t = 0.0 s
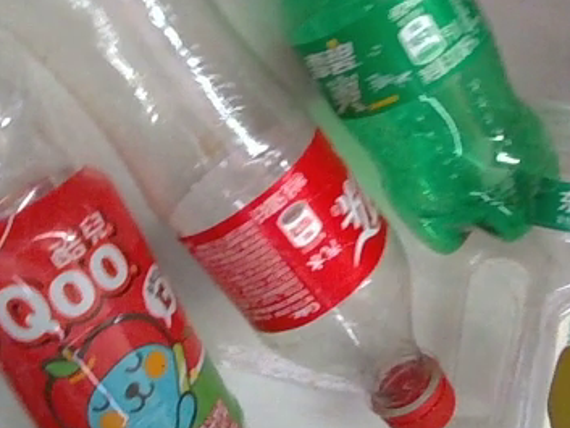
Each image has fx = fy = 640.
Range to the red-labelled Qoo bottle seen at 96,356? Looks like 7.4 in.
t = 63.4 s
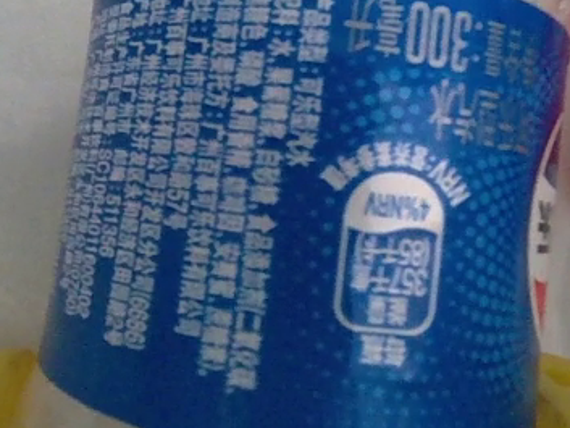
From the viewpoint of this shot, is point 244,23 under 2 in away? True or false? false
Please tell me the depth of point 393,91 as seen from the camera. Somewhere near 2.4 in.
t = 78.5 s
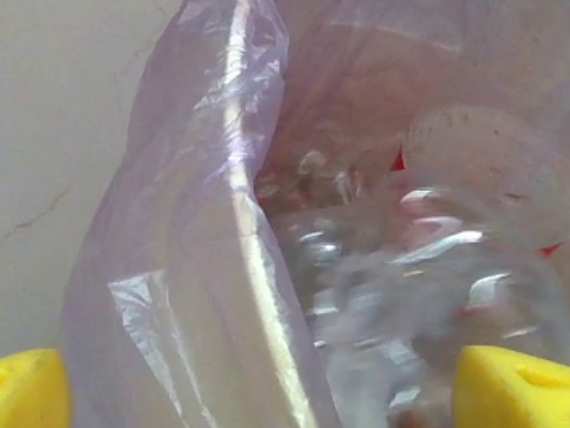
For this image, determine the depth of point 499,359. It's roughly 3.5 in from the lens.
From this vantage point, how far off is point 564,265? About 10.4 in from the camera.
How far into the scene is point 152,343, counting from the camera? The depth is 3.8 in.
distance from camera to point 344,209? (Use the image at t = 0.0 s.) I'd estimate 8.0 in.
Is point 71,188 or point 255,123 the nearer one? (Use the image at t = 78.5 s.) Pretty sure it's point 255,123.
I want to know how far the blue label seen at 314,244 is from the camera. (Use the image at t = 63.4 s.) It's 2.4 in away.
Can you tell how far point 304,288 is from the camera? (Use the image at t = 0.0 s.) Around 8.0 in.
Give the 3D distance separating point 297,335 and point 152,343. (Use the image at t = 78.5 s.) I get 1.0 in.
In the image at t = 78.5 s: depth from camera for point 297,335 About 3.3 in from the camera.
